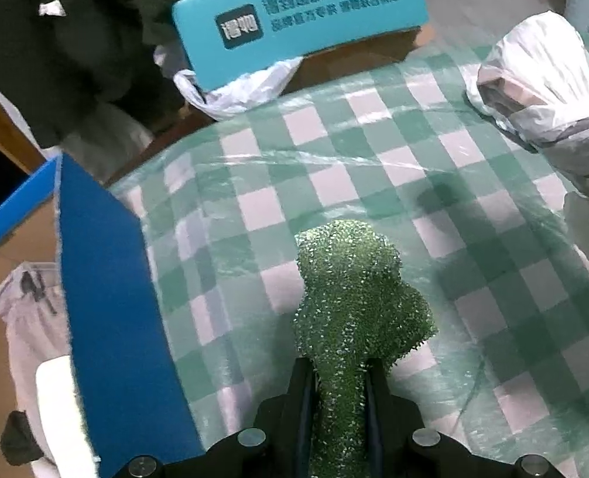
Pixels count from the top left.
[request] What's the depth of pixel (x=259, y=212) in this frame?
A) 0.52 m
B) 0.14 m
C) 0.27 m
D) 1.00 m
[reply] C)
[request] Out of pixel (x=391, y=231) and pixel (x=92, y=308), which is closer in?
A) pixel (x=391, y=231)
B) pixel (x=92, y=308)
[reply] B)
[request] Hey, which is nearer the camera, pixel (x=548, y=317) or pixel (x=329, y=169)?
A) pixel (x=329, y=169)
B) pixel (x=548, y=317)
[reply] B)
[request] Estimate the camera's range to pixel (x=493, y=10).
A) 4.26 m
B) 0.94 m
C) 1.55 m
D) 2.57 m
[reply] B)
[request] What distance is pixel (x=502, y=412) from the camera at?
A) 0.18 m
B) 0.29 m
[reply] A)
[request] Distance of pixel (x=493, y=10) relative to pixel (x=259, y=212)?
A) 4.25 m
B) 7.81 m
C) 1.26 m
D) 2.31 m
[reply] C)
